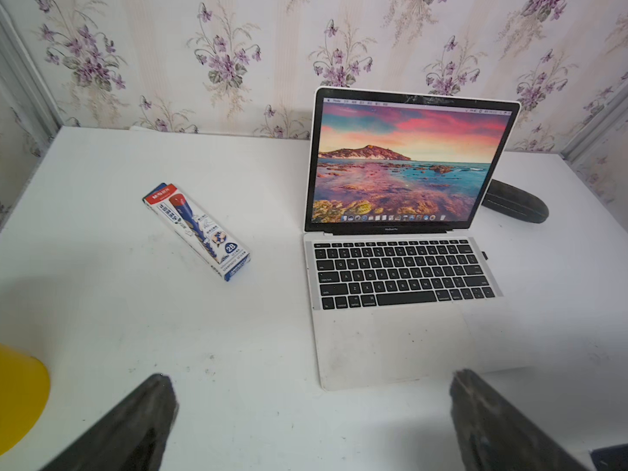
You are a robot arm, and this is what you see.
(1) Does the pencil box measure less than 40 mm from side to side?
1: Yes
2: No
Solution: 2
